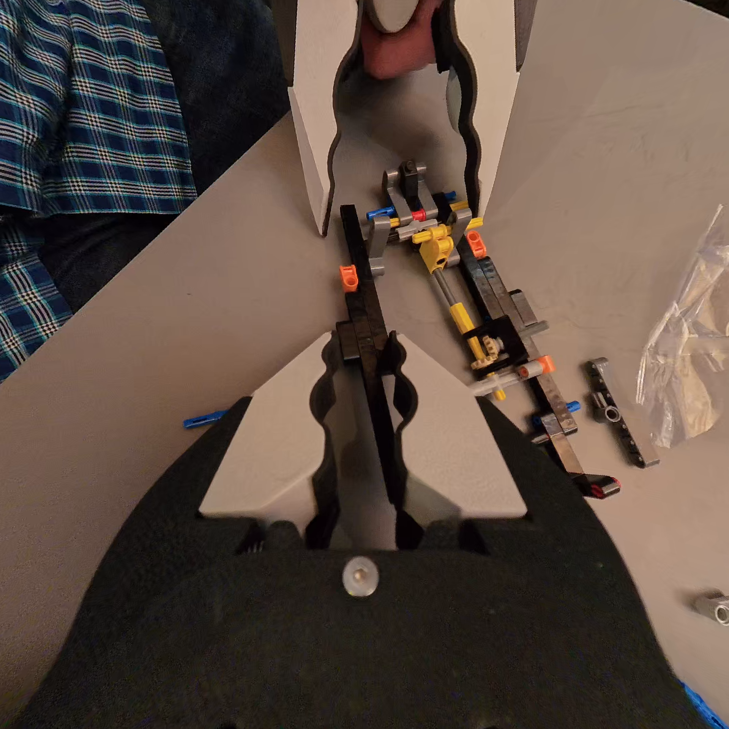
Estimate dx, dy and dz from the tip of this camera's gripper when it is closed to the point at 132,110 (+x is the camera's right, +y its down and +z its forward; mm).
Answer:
(-173, -174, 75)

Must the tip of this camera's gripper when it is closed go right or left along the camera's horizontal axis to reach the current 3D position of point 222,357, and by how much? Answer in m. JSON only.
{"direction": "left", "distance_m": 0.077}

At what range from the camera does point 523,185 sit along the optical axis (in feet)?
0.63

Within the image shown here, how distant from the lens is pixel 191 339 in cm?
16.6

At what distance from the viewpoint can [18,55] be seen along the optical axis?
164 mm

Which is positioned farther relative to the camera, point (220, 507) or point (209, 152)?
point (209, 152)

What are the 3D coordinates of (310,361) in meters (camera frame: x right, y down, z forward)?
(-0.019, -0.001, 0.109)

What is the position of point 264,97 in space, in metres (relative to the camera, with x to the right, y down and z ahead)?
(-0.085, -0.228, 0.261)

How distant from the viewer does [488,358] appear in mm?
152

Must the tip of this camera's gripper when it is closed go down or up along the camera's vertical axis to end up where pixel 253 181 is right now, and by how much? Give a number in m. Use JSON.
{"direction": "up", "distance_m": 0.100}

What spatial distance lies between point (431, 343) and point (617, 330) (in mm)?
103

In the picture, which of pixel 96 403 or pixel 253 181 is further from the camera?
pixel 253 181

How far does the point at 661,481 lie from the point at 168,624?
20.3 centimetres

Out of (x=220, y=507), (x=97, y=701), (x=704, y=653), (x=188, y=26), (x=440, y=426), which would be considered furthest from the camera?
(x=188, y=26)

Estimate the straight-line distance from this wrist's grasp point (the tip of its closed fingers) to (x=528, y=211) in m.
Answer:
0.13

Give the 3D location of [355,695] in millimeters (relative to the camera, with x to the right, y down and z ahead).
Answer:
(-1, 41, 38)

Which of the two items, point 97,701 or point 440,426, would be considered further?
point 440,426

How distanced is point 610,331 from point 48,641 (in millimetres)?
306

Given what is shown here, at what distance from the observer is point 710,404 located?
0.16 metres

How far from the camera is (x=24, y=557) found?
139 mm

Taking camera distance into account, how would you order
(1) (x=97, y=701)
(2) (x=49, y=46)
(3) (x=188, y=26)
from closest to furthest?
(1) (x=97, y=701), (2) (x=49, y=46), (3) (x=188, y=26)

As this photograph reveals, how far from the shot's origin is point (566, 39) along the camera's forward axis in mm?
226

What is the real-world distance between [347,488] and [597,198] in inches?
8.97

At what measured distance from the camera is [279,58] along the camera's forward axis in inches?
10.37

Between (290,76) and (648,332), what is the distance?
0.22 meters

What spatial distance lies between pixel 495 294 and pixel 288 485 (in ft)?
0.48

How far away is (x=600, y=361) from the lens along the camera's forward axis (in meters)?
0.16
